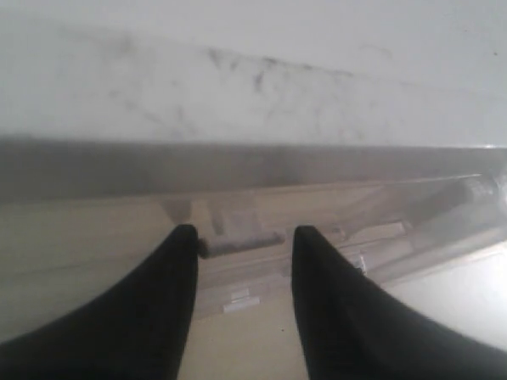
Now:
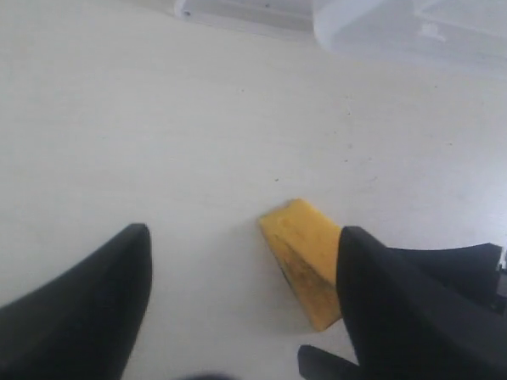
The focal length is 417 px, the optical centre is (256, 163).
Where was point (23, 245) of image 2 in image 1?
out of view
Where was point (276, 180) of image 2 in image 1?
out of view
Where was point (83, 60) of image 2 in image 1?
out of view
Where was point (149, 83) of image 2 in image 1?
out of view
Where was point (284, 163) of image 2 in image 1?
out of view
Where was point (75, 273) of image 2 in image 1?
on the gripper
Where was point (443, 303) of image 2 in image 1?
on the gripper
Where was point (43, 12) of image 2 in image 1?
out of view
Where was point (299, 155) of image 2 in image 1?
out of view
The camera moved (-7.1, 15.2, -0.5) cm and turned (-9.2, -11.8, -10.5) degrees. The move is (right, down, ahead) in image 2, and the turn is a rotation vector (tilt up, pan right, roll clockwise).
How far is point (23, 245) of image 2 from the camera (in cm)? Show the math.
Match in image 1: out of view, so can't triangulate
Estimated depth: about 19.8 cm
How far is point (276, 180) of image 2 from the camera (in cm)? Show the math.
Match in image 1: out of view, so can't triangulate
Estimated depth: about 26.1 cm
